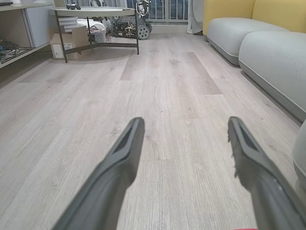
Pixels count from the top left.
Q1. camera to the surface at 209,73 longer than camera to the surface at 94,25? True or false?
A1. False

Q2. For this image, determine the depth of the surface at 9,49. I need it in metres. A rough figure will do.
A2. 1.8 m

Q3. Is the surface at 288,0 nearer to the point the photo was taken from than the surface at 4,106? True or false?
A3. False

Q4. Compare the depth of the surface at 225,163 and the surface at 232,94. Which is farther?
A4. The surface at 232,94

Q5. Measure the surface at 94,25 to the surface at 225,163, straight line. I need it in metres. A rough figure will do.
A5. 2.6 m

